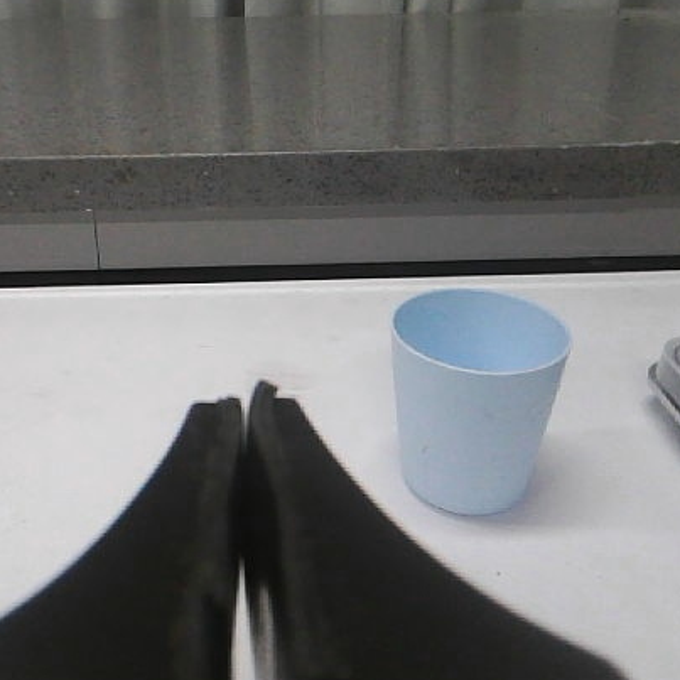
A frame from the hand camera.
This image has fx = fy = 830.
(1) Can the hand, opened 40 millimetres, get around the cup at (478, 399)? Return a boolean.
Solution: False
